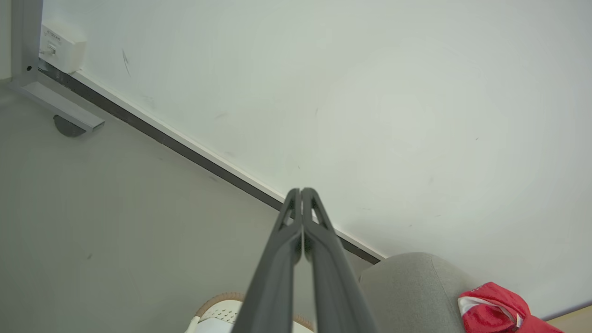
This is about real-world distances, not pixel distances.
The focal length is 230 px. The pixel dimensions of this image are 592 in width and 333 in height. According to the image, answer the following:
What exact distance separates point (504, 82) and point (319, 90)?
1.498 feet

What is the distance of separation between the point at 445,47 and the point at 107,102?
2.874 ft

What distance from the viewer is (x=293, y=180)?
0.75 metres

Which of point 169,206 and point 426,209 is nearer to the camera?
point 169,206

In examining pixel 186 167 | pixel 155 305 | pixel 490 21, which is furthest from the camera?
pixel 186 167

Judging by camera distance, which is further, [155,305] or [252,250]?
[252,250]

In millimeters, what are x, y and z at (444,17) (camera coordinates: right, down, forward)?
(319, -322, 486)

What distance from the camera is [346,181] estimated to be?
0.73 metres

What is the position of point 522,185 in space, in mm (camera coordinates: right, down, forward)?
(731, 60, 698)

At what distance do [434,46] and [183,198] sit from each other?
0.73 meters

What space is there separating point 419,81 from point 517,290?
1208 mm

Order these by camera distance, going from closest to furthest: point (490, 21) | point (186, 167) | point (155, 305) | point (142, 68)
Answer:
point (155, 305) < point (490, 21) < point (142, 68) < point (186, 167)

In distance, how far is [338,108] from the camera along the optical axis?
0.61 m

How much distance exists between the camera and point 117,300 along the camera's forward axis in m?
0.39

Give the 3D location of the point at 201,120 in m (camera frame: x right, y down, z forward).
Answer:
(-0.269, -0.129, 0.651)

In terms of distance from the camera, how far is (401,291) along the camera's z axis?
1.777ft

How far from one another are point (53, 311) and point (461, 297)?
769mm

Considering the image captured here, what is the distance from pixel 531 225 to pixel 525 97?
54.2 cm

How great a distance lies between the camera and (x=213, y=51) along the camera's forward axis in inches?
21.72

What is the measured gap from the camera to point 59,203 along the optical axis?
0.43 m

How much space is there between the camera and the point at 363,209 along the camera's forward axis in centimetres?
79.6

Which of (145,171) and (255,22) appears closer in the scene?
(255,22)

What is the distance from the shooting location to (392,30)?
0.51 m
